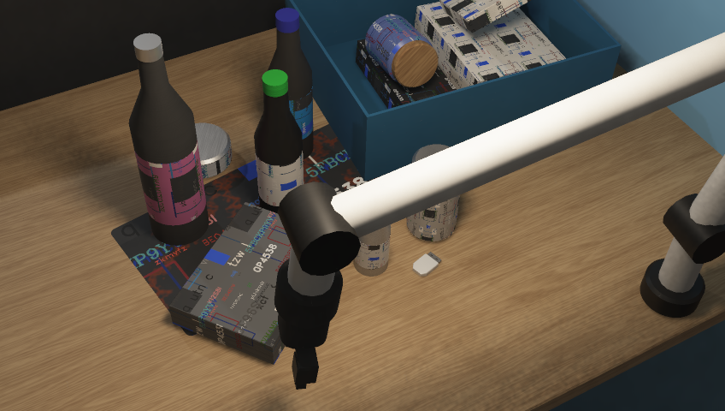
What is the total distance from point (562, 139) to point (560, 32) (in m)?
0.683

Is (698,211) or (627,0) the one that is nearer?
(698,211)

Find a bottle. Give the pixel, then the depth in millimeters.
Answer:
(277, 144), 1125 millimeters

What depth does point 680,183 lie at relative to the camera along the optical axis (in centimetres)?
130.7

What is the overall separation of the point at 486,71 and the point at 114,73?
611 mm

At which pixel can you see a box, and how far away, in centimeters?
(238,286), 111.6 centimeters

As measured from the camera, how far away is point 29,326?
3.657 ft

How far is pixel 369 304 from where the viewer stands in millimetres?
1150

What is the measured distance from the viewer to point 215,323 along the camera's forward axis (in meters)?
1.079

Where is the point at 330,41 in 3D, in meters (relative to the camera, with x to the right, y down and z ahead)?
(-0.052, -0.263, 1.485)

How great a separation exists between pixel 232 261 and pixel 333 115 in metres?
0.303

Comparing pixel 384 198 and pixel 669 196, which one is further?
pixel 669 196

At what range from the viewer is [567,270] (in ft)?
3.922

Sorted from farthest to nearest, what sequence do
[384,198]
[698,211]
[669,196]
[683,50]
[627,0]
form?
[627,0]
[669,196]
[698,211]
[683,50]
[384,198]

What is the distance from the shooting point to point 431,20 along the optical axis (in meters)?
1.429

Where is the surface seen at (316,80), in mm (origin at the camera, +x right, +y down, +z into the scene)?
(-68, -185, 1365)

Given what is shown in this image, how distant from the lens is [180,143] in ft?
3.555

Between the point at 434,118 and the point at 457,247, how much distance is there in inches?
7.18

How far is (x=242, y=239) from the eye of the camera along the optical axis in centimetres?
116.6
